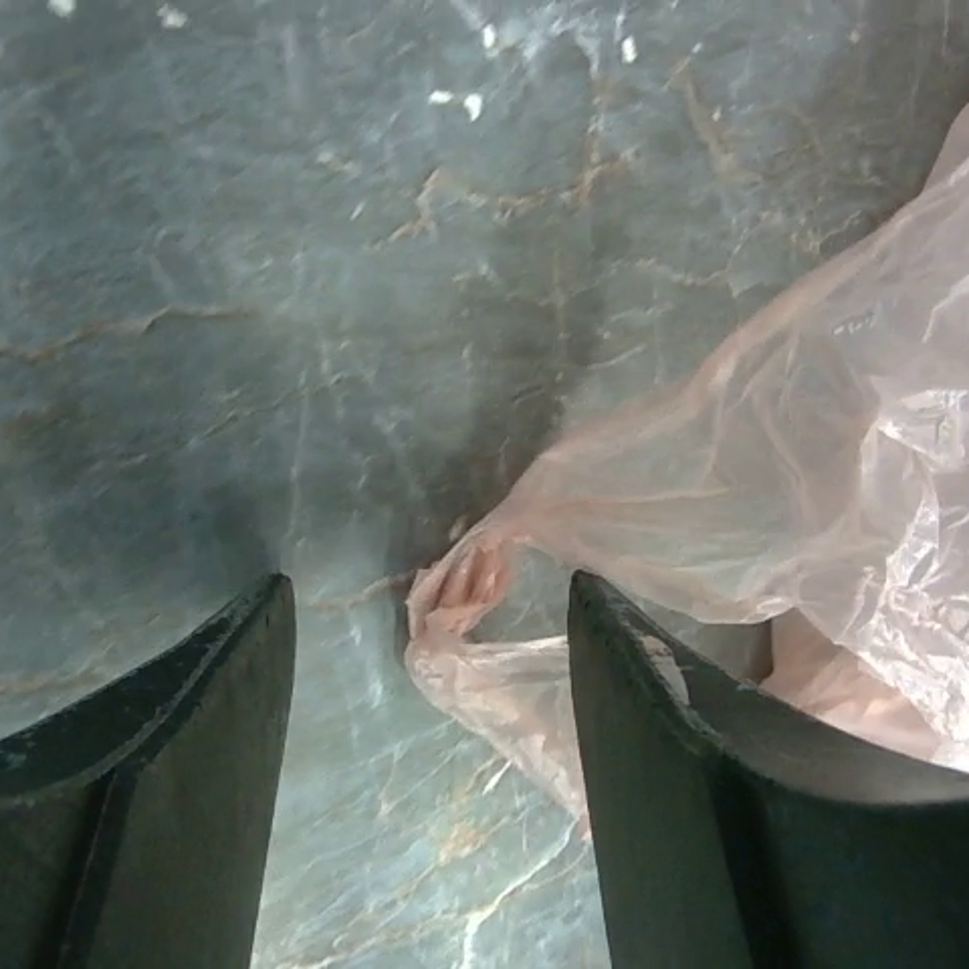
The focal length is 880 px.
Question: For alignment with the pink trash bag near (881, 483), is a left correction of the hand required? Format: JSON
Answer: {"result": false}

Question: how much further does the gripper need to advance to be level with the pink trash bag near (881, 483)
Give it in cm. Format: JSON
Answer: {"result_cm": 1.7}

